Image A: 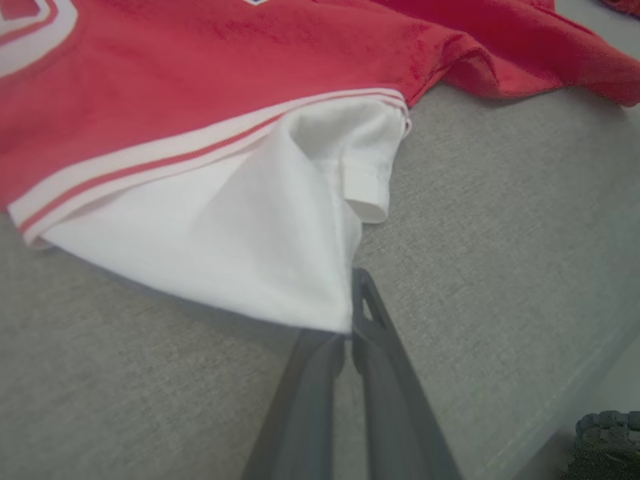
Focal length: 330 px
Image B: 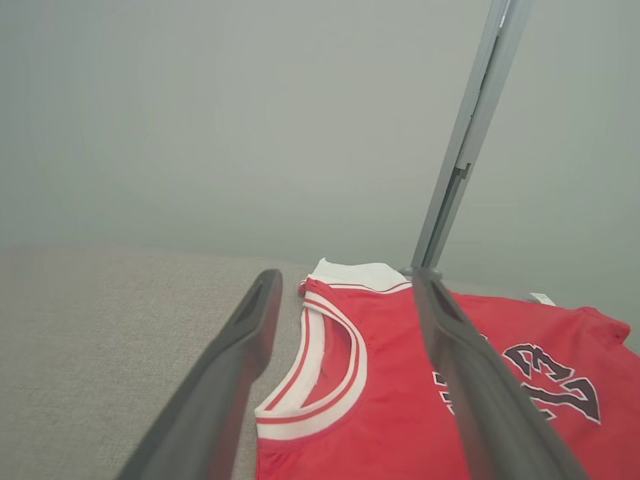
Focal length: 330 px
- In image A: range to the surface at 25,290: 113 millimetres.
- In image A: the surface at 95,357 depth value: 109 millimetres.
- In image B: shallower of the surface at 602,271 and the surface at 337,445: The surface at 337,445.
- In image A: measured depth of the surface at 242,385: 113 millimetres.
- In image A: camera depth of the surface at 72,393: 103 millimetres.
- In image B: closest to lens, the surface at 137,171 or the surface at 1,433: The surface at 1,433.
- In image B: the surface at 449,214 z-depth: 721 millimetres.
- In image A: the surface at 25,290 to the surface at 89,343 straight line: 28 millimetres.
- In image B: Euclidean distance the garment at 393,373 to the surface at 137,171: 591 millimetres.
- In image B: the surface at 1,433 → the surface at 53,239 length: 595 millimetres.
